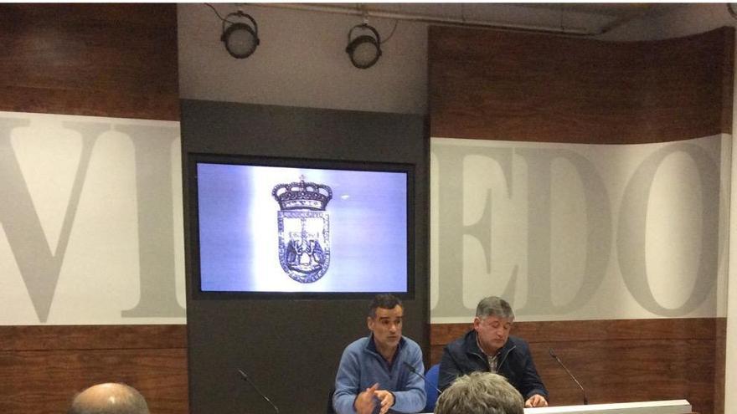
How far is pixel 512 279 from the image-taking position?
3.73m

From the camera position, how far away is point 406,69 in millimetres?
3811

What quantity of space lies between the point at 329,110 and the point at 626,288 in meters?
2.50

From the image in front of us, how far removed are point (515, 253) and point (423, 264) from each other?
670 mm

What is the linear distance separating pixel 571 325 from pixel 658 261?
79 centimetres

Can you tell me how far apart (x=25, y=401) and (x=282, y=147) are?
2084 mm

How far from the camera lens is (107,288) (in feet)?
10.1

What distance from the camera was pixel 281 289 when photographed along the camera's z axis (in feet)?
11.4

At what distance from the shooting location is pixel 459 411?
116 centimetres

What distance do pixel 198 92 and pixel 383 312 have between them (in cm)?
204

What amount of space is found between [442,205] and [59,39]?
8.38 feet

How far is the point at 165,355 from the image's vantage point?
3154 millimetres

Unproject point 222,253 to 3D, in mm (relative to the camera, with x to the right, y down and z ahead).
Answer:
(-942, 302, 3387)

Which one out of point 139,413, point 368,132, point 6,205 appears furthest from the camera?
point 368,132

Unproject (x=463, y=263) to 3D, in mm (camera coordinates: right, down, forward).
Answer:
(659, 395, 3646)

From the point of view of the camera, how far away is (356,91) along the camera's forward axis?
376 cm

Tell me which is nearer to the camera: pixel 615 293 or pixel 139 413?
pixel 139 413

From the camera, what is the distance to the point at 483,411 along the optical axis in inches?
44.7

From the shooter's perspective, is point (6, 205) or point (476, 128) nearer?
point (6, 205)

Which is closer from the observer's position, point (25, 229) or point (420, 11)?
point (25, 229)

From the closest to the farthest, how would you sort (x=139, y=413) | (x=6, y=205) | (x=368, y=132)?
(x=139, y=413), (x=6, y=205), (x=368, y=132)

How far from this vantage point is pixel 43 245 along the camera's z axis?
9.86 ft

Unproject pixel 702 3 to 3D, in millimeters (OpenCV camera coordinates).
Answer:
(2358, -1438, 3713)
